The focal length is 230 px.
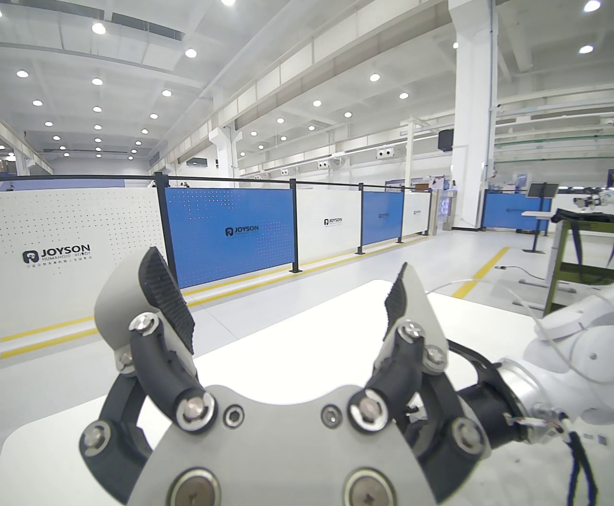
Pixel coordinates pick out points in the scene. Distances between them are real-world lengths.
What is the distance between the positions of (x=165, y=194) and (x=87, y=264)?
0.810 metres

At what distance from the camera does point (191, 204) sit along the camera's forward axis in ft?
6.827

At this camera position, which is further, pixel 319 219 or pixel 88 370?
pixel 319 219

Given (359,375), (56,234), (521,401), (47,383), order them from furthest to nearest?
(56,234) → (47,383) → (359,375) → (521,401)

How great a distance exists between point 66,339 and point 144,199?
120.6cm

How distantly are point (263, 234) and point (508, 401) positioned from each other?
99.06 inches

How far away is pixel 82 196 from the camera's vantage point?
1.616 m

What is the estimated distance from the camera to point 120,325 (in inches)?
4.16

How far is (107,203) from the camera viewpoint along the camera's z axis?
67.65 inches

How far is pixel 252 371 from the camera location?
438 millimetres

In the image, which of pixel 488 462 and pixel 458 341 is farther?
pixel 458 341

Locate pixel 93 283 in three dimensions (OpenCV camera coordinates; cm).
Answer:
(-156.1, 22.0, 175.0)

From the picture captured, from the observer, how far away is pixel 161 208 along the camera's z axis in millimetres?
1934

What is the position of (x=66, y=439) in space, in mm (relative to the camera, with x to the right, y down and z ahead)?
(-324, 266, 292)

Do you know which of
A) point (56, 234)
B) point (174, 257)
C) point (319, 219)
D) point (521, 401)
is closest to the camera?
point (521, 401)

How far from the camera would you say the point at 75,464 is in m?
0.259

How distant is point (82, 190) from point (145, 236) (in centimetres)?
53.8

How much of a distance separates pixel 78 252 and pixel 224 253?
1169mm

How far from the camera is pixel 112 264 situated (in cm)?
178.3

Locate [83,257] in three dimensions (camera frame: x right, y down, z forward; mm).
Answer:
(-1576, 10, 1673)

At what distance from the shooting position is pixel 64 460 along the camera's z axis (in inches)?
10.24

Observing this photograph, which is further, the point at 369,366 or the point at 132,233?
the point at 132,233

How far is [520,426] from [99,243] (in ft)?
7.565
